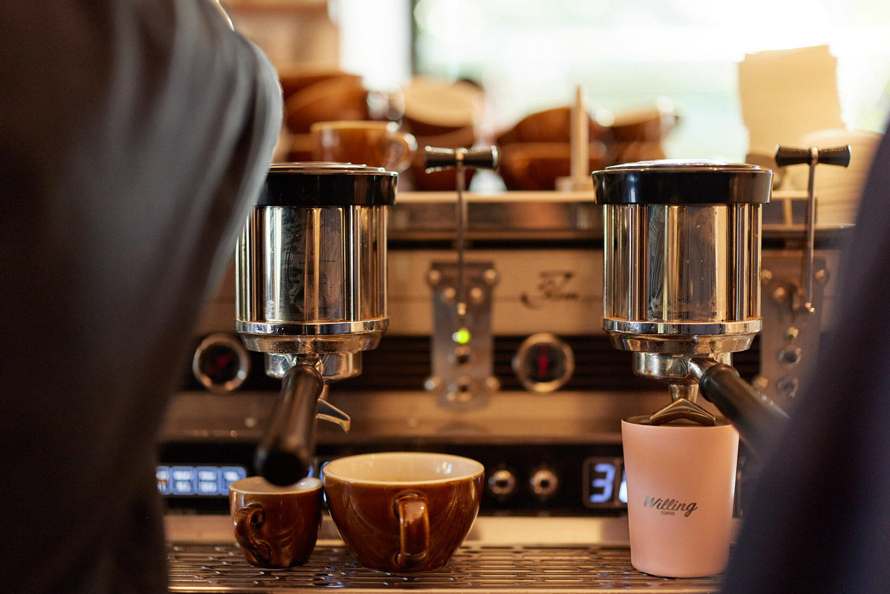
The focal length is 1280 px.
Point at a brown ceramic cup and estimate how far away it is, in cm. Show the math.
Position in the image: (404, 507)
Edge pixels: (329, 507), (477, 508)
Span in the image = sqrt((477 - 329)^2 + (508 - 507)^2) = 148 px
Real span: about 10.2 cm
Depth = focal length * real span / span in the image = 1280 * 10.2 / 148 = 88.2 cm
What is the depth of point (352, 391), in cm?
115.9
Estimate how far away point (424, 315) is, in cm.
115.8
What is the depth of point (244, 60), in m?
0.771
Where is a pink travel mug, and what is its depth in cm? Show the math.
Position in the image: (680, 495)
Edge pixels: (677, 422), (682, 575)
Span in the image = sqrt((682 - 677)^2 + (575 - 422)^2) = 153 px
Real span: about 10.6 cm
Depth = focal length * real span / span in the image = 1280 * 10.6 / 153 = 88.7 cm
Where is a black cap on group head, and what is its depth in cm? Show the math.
Position in the image: (683, 182)
Edge pixels: (594, 182), (771, 182)
Span in the image = 771 - 594 = 177 px
Real span: about 12.0 cm
Depth = focal length * real span / span in the image = 1280 * 12.0 / 177 = 86.8 cm
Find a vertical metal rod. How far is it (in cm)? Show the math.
Position in the image: (461, 233)
Edge pixels: (459, 149), (461, 323)
Span in the image = sqrt((461 - 459)^2 + (323 - 149)^2) = 174 px
Real span: about 14.9 cm
Depth = focal length * real span / span in the image = 1280 * 14.9 / 174 = 109.6 cm
